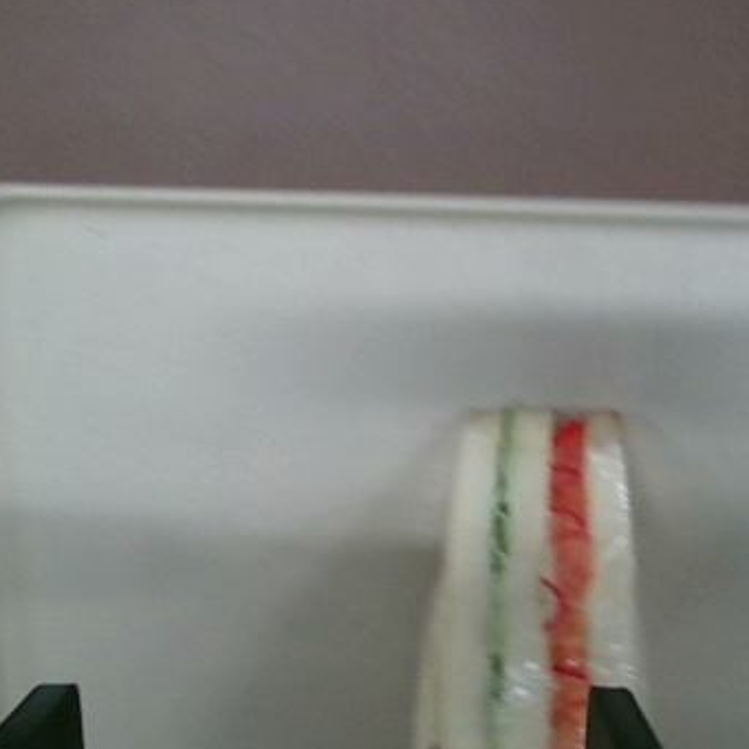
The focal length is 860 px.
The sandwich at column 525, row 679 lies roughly 2.9 inches from the fingertips.
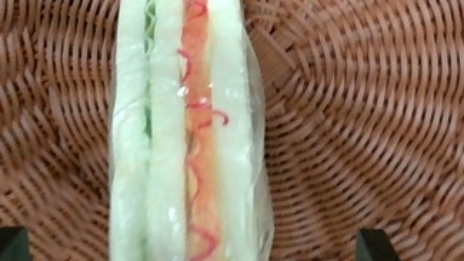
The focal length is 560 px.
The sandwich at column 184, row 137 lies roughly 1.3 inches from the fingertips.
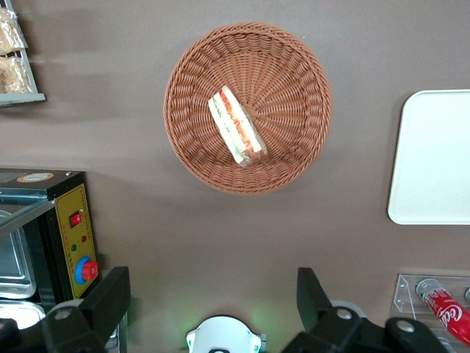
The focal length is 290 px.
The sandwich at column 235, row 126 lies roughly 13.0 inches from the fingertips.
